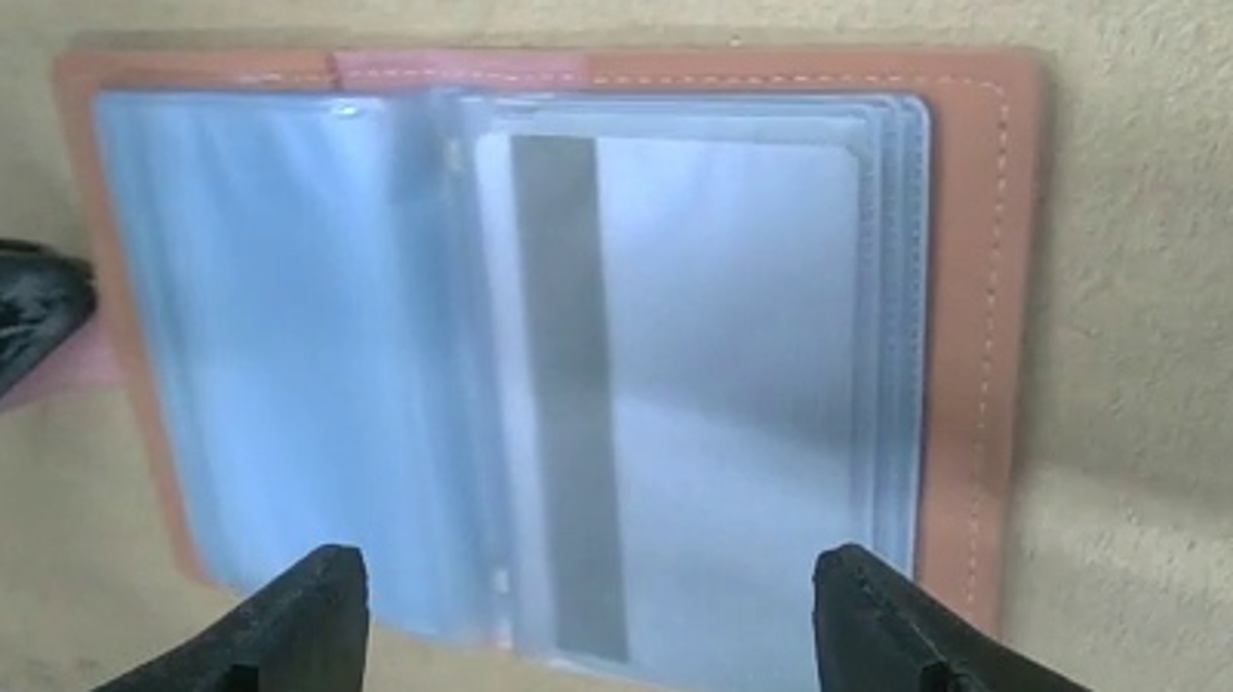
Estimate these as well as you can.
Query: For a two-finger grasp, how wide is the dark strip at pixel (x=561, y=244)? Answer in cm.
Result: around 1.2 cm
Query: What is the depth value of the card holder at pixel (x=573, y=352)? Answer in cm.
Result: around 17.9 cm
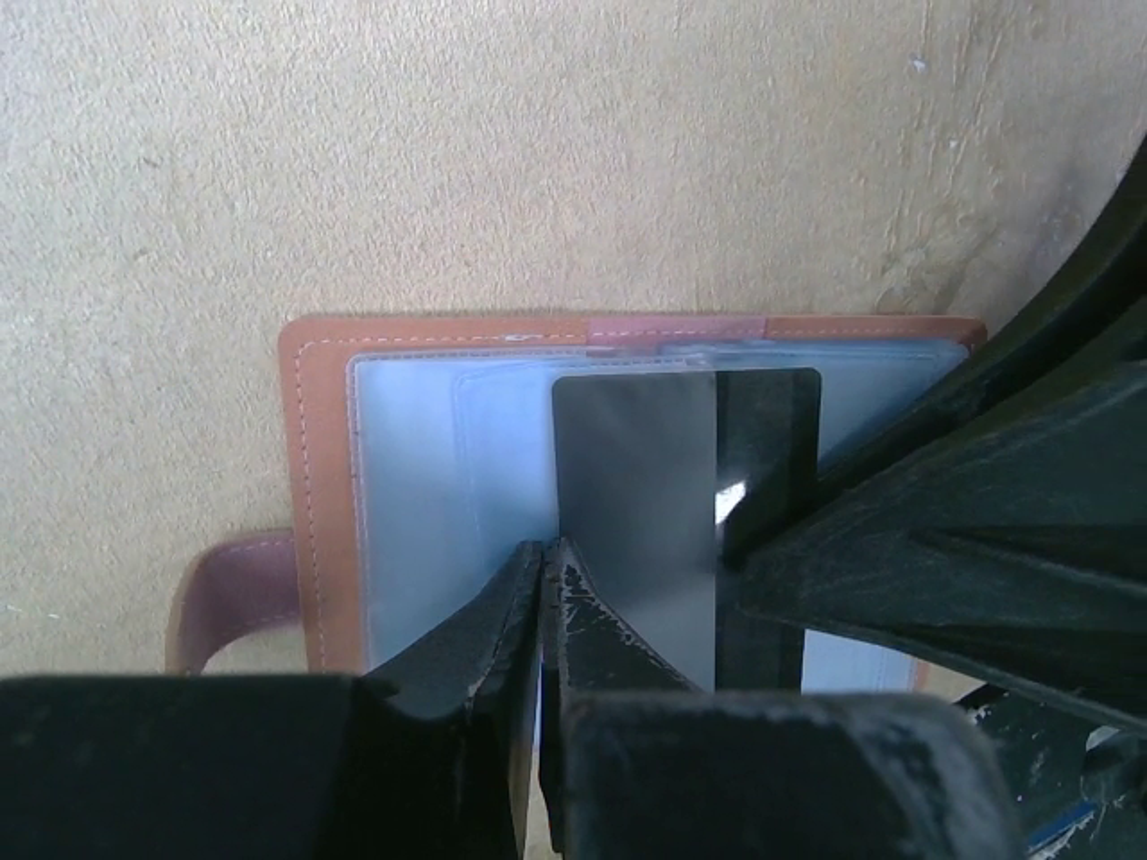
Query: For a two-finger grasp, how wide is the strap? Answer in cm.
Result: around 1.8 cm
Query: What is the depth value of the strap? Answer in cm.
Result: around 13.6 cm
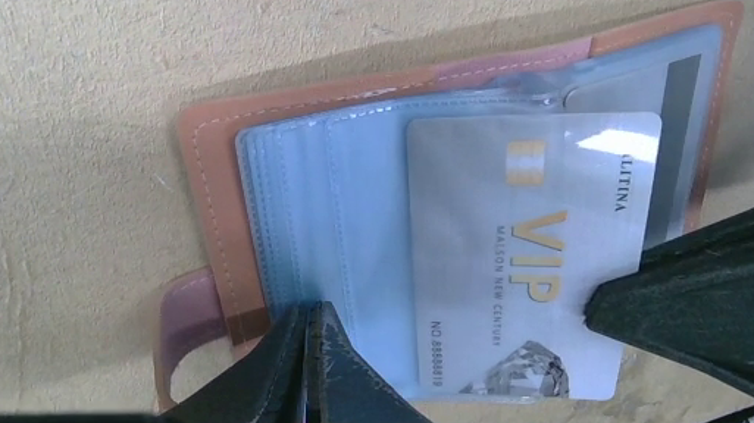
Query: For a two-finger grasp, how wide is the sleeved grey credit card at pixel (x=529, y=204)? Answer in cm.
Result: around 5.4 cm
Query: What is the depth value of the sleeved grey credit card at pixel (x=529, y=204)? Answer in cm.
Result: around 13.5 cm
